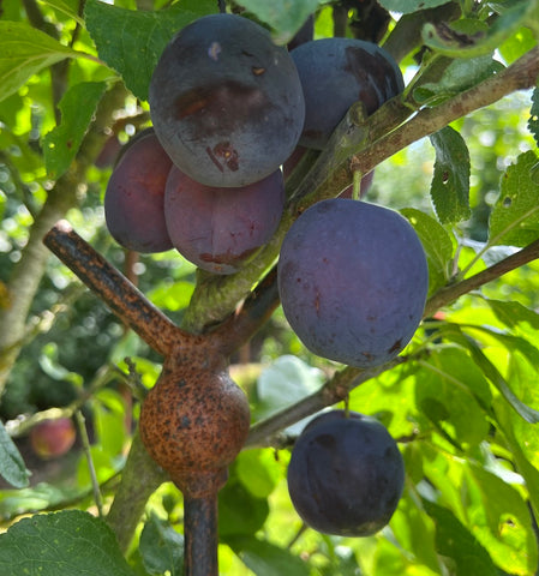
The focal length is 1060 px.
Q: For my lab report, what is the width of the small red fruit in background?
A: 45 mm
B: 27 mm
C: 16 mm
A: A
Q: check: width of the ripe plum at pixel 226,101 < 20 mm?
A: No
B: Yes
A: A
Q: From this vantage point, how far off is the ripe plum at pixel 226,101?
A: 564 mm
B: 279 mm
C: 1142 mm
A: B
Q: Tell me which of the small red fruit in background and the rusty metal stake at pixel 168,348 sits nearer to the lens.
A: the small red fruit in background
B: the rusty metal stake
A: B
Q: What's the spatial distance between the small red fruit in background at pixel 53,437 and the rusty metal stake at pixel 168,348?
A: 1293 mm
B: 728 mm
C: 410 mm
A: B
